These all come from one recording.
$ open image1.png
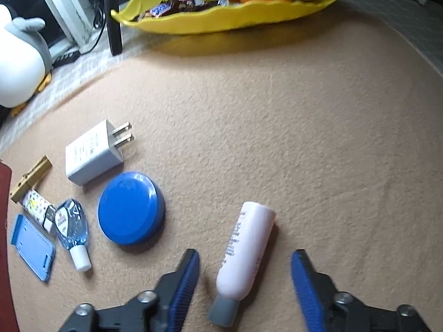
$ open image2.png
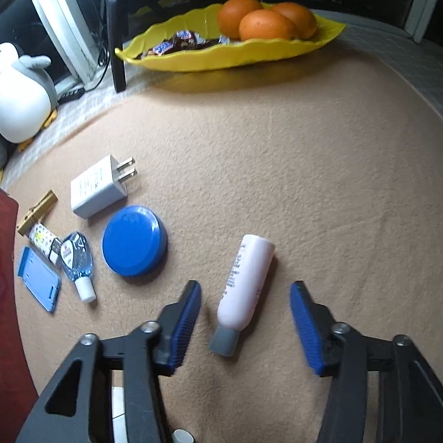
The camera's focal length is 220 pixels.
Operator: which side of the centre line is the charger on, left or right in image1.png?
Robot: Left.
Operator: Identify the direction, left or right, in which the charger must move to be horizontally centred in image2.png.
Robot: Right.
